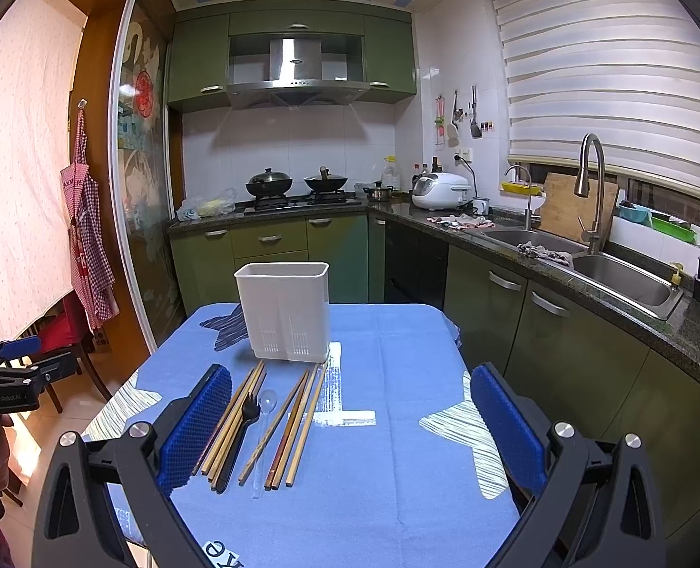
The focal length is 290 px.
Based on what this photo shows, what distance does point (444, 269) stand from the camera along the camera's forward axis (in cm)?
110.9

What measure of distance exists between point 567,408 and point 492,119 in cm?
147.3

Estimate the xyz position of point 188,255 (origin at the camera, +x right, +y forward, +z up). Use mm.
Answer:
(-1000, 1621, 180)

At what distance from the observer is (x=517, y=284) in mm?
736

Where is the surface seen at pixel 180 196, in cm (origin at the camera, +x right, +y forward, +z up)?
(-124.6, 182.7, 65.2)

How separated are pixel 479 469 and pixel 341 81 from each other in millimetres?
1999

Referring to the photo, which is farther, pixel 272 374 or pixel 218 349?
pixel 218 349

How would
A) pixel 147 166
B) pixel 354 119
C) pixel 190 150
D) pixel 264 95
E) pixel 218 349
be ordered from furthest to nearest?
pixel 354 119 → pixel 190 150 → pixel 264 95 → pixel 147 166 → pixel 218 349

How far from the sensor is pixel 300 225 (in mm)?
1757

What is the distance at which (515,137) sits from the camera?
127.1 cm

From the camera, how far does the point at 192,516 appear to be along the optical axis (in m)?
0.203

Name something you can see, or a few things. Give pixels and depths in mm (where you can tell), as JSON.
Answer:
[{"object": "sink", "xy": [626, 283]}, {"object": "blue-clothed table", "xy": [388, 449], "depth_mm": 310}, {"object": "white utensil holder", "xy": [285, 309], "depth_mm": 442}, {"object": "clear plastic spoon", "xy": [267, 402]}]

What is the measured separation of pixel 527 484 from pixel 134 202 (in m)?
1.615

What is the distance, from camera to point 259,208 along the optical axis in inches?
70.77

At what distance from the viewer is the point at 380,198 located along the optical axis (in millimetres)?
2012

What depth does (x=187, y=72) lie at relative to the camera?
4.344ft

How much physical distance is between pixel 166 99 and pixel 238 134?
0.662 meters

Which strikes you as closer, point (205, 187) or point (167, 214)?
point (167, 214)
